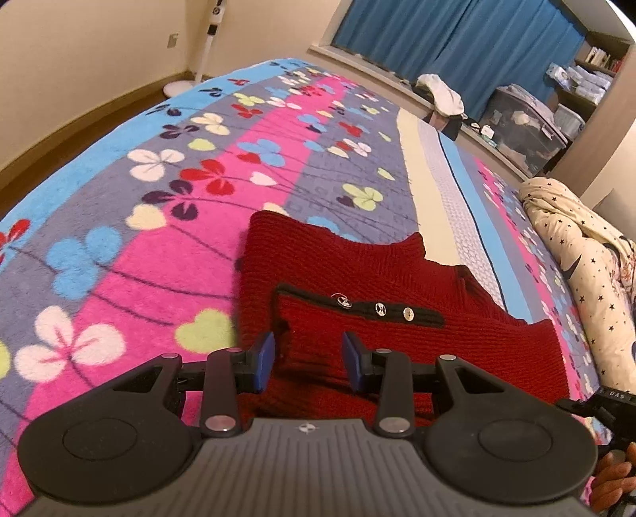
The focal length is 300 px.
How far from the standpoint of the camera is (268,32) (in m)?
1.348

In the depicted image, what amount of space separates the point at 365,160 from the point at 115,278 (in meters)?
0.485

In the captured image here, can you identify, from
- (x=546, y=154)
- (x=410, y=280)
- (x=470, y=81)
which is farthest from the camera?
(x=470, y=81)

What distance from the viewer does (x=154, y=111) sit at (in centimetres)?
38.6

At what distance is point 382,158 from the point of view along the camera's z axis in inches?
23.41

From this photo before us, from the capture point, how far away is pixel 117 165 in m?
0.271

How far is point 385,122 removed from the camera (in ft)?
2.739

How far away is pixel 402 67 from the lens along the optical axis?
1876 mm

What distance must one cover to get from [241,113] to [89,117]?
1.098 meters

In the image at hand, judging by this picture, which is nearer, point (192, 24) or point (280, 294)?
point (280, 294)

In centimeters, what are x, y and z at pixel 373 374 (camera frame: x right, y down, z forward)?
(2.2, 3.8, 9.7)

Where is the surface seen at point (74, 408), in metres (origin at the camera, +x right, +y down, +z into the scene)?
(-0.061, 0.036, 0.051)

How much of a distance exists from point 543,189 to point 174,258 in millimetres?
1399

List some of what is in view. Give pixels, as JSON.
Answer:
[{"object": "star-print quilt", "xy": [576, 247]}]

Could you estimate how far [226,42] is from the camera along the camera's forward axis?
1.380 m

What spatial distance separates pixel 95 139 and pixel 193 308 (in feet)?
4.184

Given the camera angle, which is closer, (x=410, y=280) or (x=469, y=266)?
(x=410, y=280)

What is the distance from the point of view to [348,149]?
0.546m
